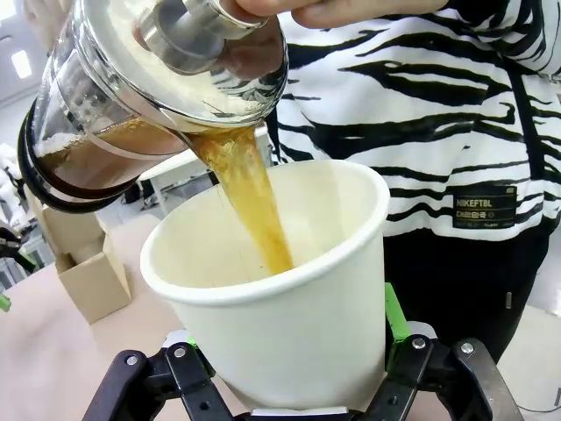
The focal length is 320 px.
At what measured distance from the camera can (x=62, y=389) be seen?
279mm

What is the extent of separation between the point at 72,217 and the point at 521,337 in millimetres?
1518

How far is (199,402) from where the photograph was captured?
8.2cm

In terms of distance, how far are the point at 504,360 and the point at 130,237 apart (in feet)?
4.400

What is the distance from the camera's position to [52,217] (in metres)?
0.409

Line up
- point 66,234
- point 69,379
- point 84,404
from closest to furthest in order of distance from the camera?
1. point 84,404
2. point 69,379
3. point 66,234

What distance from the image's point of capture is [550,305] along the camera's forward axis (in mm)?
1049

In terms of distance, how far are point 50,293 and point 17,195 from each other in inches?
94.30

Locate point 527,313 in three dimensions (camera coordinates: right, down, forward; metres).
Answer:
(1.098, 0.427, 1.075)

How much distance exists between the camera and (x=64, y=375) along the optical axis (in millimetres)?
303

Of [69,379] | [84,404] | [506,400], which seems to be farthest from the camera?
[69,379]

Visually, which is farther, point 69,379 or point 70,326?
point 70,326

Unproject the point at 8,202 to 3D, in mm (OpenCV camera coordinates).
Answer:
(-2340, -133, 2024)

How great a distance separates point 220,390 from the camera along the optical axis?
0.260m

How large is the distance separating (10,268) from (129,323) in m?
1.846

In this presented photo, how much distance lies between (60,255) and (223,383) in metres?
0.356

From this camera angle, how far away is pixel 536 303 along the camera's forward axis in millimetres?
1103

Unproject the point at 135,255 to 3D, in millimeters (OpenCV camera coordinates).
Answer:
(-288, 75, 587)

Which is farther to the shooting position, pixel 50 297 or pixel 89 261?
pixel 50 297

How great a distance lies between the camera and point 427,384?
0.308 ft

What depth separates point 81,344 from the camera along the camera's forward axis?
1.176 ft

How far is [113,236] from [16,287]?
1.032ft
